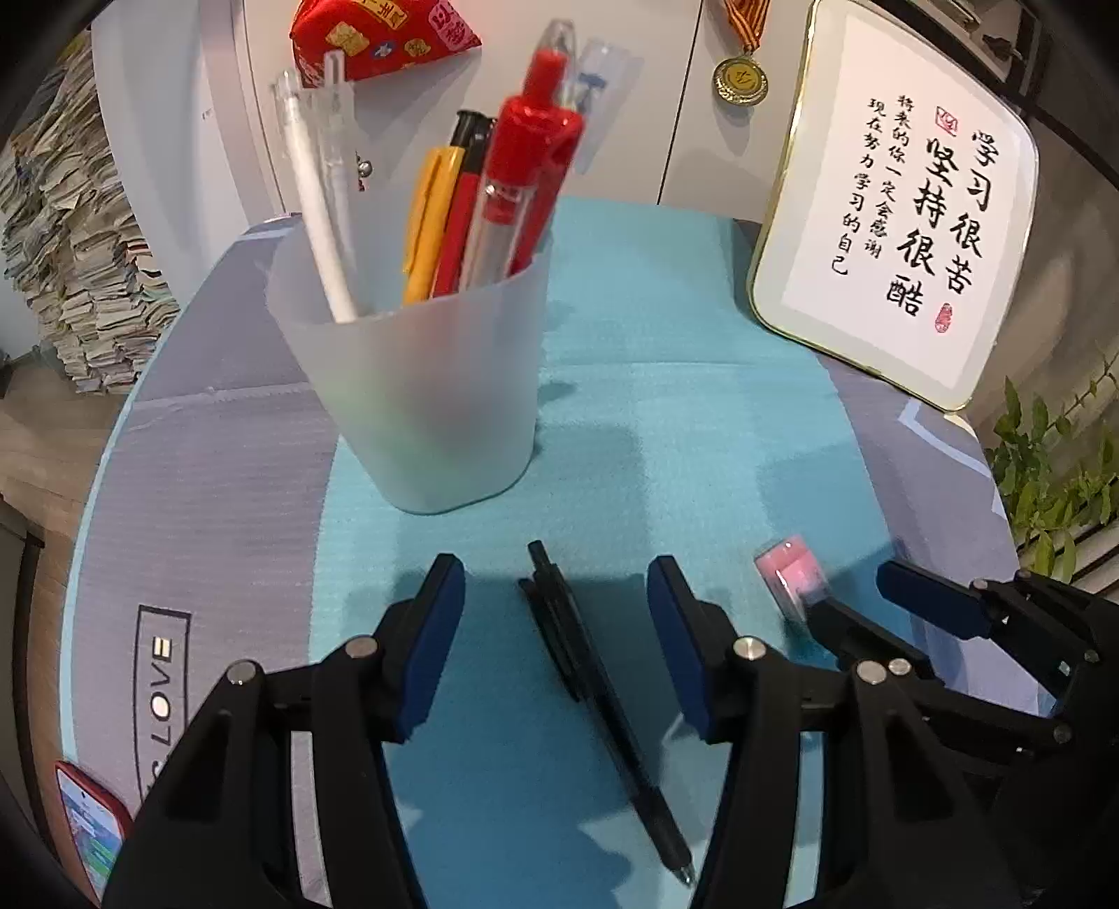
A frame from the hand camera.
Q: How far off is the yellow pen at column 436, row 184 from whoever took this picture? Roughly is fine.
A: 99 mm
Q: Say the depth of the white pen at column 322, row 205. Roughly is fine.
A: 90 mm
